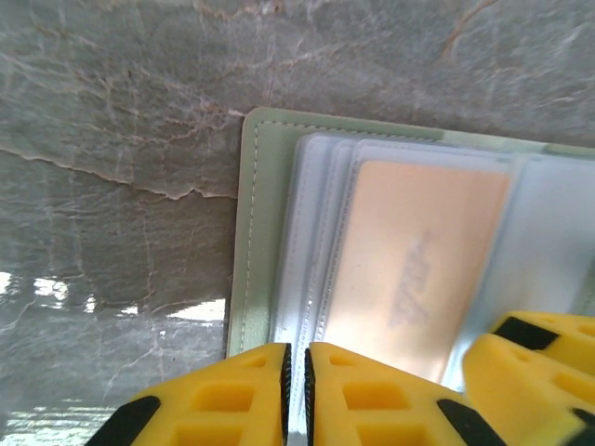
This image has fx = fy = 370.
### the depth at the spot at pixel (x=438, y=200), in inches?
4.3

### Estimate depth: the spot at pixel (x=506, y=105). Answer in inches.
4.5

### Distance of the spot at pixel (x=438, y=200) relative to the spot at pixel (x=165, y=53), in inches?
3.3

